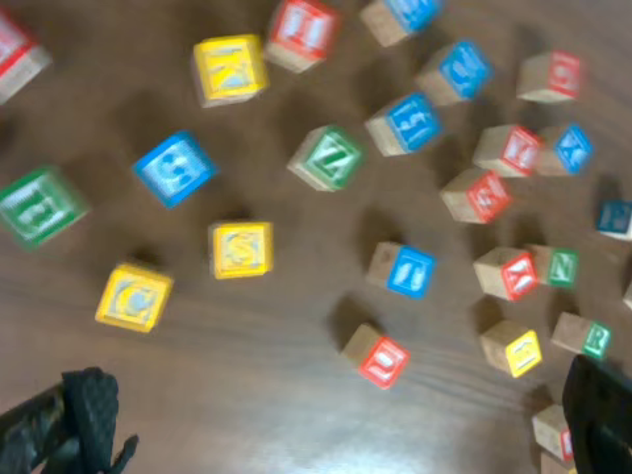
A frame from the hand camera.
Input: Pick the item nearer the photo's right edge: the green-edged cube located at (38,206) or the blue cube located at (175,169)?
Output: the blue cube
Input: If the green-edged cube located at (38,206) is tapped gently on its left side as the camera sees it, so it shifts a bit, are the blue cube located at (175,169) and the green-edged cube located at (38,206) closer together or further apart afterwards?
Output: closer together
